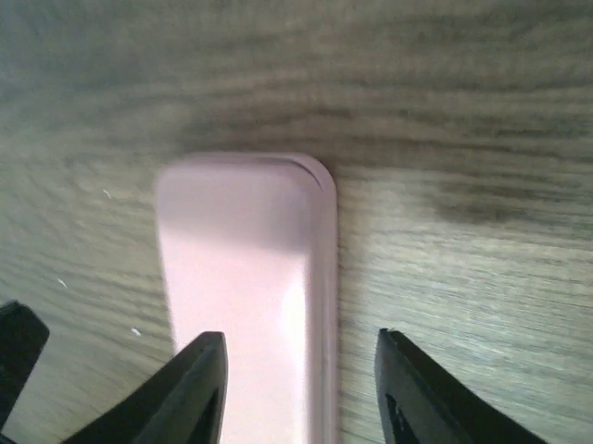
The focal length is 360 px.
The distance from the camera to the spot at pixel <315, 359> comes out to 13.6 centimeters.
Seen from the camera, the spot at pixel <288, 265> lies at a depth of 12.0 centimeters.
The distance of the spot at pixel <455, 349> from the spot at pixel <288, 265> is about 7.4 centimeters.
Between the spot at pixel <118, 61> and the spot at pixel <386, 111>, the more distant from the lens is the spot at pixel <118, 61>.
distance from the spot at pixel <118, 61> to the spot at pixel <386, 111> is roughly 12.9 centimeters
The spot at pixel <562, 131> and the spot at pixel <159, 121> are 15.6 centimeters apart.
